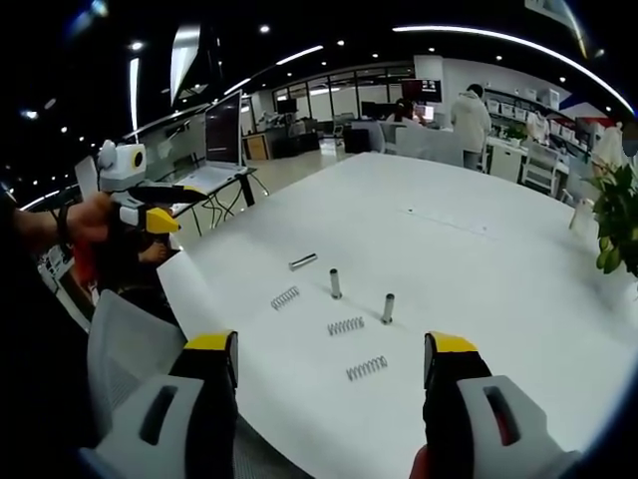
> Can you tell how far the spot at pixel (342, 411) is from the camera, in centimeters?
19.1 cm
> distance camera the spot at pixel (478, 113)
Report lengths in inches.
58.8 in
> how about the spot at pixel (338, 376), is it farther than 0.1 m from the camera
yes
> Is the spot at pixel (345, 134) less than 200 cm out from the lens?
no
